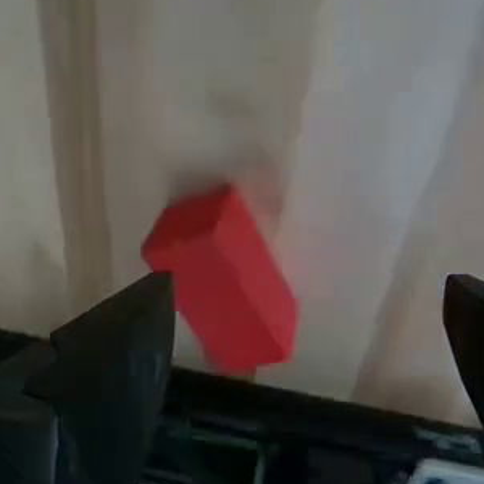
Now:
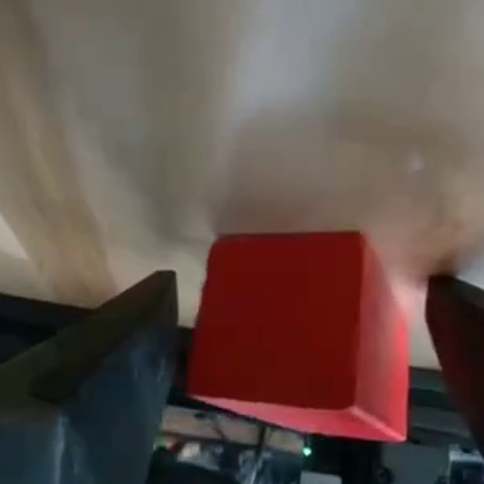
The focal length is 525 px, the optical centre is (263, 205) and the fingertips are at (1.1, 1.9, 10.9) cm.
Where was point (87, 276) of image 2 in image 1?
[101, 284]
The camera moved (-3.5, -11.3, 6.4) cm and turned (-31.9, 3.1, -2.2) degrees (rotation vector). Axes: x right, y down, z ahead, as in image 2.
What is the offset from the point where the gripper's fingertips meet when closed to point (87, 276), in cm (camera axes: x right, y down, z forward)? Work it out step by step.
In image 1: (101, 284)
Lens distortion: small
With the camera's turn undone = (101, 284) rotated by (31.9, -3.1, 2.2) degrees = (57, -31)
Disparity in y = -31 - 276 = -307 px
Pixels from centre = -31 - 205 = -236 px
Depth = (focal length × move down - pixels from centre × move ahead) / disparity = (525 × (-11.3) - (-236) × 6.4) / (-307) = (-5932.5 - (-1510.4)) / (-307) = -4422.1 / (-307) = 14.4 cm
Right of the camera = (x - centre x) × depth / focal length = (87 - 263) × 14.4 / 525 = -4.8 cm
Down from the camera = (y - centre y) × depth / focal length = (276 - 205) × 14.4 / 525 = 1.9 cm
From the fingertips = (right, down, depth) - fingertips = (-4.8, 1.9, 14.4) - (1.1, 1.9, 10.9) = (-5.9, 0.0, 3.5) cm
Between the fingers? no
